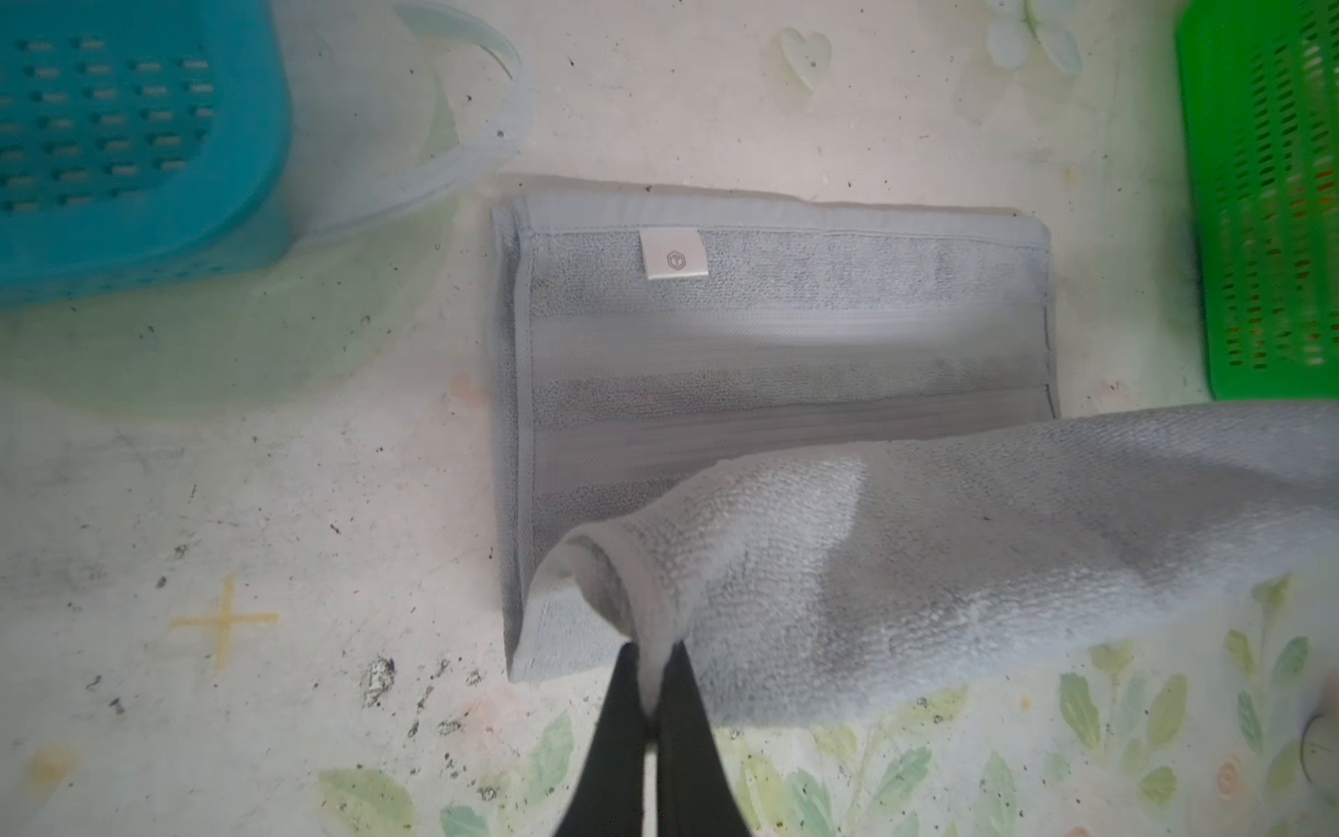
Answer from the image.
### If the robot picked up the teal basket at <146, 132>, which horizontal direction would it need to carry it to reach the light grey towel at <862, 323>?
right

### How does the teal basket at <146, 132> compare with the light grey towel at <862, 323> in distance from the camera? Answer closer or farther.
closer

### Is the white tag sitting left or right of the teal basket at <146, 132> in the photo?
right

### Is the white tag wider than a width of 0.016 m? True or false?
true

